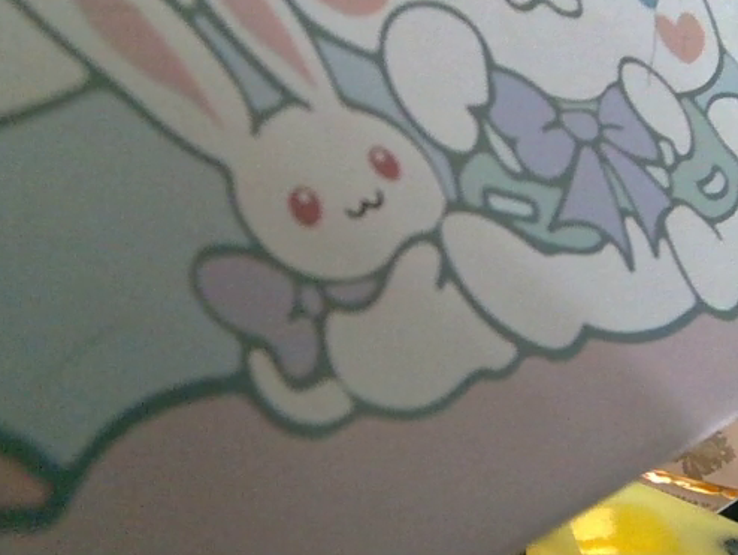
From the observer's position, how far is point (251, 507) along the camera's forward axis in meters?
0.045

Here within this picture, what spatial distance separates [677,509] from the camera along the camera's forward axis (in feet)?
0.223

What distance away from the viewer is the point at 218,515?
44mm

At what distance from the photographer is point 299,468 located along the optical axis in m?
0.047
